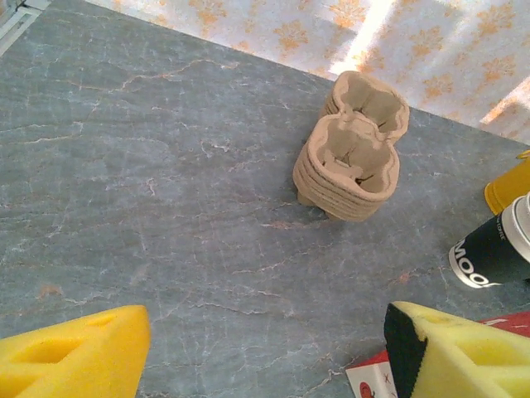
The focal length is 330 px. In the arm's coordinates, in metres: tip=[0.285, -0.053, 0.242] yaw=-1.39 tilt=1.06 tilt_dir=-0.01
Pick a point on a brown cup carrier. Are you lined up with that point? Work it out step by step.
Brown cup carrier: pixel (346, 167)
Where the gripper would land if lowered straight down: (183, 381)
Gap right in the picture ≈ 0.163 m
Gap up in the picture ≈ 0.231 m
Picture right, in the arm's axes = (cos(yaw), sin(yaw)) = (cos(-1.39), sin(-1.39)) = (0.180, -0.984)
Picture up, in the arm's axes = (-sin(yaw), cos(yaw)) = (0.984, 0.180)
Move = gap right * picture right + gap up * picture up = 0.163 * (0.180, -0.984) + 0.231 * (0.984, 0.180) = (0.257, -0.119) m
Target = tip + move = (0.285, -0.053) + (0.257, -0.119) = (0.542, -0.172) m
Distance to move = sqrt(0.257^2 + (-0.119)^2) = 0.283 m
Lined up (within 0.02 m)? 0.283 >= 0.02, so no
